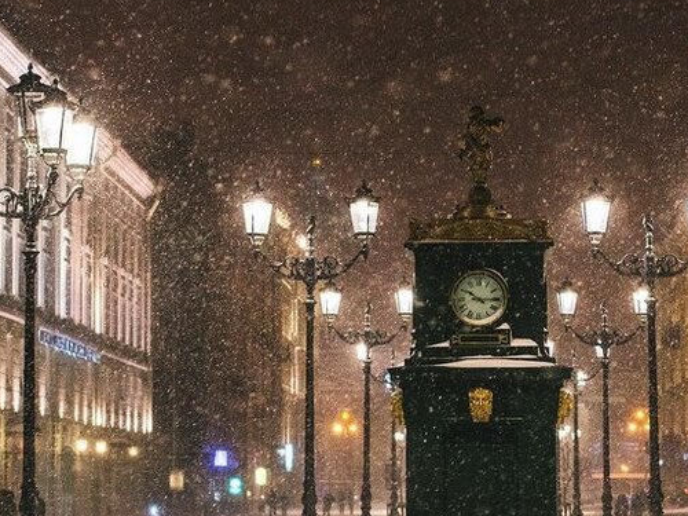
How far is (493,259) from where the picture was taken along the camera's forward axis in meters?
15.6

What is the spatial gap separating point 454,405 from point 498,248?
1358mm

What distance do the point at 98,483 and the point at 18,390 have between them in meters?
12.7

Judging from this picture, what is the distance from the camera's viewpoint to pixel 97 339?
78.3m

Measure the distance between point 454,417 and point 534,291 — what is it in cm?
127

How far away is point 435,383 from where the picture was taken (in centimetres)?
1520

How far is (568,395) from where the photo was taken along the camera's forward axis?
609 inches

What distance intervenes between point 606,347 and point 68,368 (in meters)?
40.9

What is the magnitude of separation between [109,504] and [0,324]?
1757 centimetres

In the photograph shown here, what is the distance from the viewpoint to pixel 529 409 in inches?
597

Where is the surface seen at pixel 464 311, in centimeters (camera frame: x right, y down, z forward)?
(98, 44, 1543)

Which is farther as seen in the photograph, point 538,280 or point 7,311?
point 7,311

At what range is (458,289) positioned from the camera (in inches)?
610

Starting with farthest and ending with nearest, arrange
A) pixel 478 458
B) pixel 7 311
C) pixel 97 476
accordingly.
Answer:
pixel 97 476, pixel 7 311, pixel 478 458

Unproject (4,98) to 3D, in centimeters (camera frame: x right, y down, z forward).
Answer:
(-1145, -540, 6550)

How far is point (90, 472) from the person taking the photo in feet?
247

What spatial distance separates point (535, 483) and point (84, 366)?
203 ft

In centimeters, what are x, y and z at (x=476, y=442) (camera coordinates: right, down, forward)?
(106, 148, 1515)

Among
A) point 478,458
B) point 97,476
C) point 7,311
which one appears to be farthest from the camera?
point 97,476

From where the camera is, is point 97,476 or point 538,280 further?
point 97,476

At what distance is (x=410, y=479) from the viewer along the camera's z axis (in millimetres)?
15246

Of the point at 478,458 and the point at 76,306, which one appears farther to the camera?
the point at 76,306

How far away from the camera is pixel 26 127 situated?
22729mm
